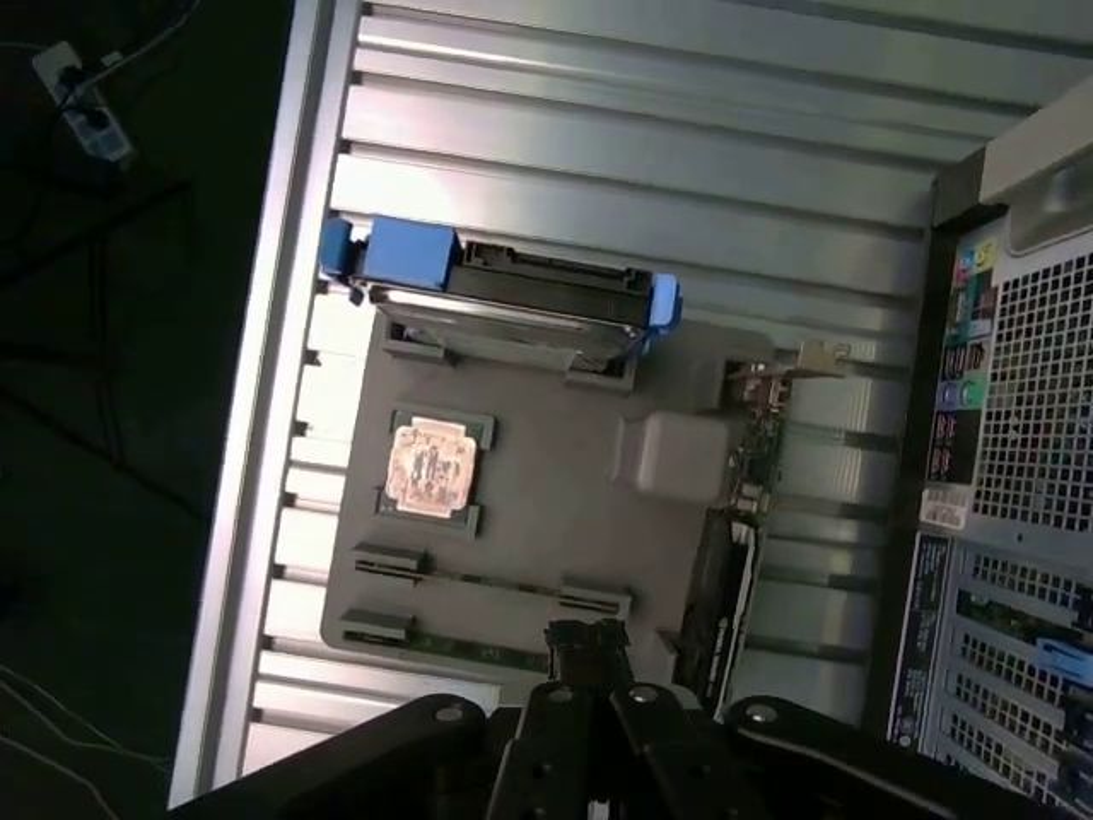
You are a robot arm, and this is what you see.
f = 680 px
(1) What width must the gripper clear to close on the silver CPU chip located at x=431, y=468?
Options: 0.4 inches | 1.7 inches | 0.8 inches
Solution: 1.7 inches
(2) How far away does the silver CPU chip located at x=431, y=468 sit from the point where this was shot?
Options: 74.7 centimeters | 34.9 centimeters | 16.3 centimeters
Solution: 34.9 centimeters
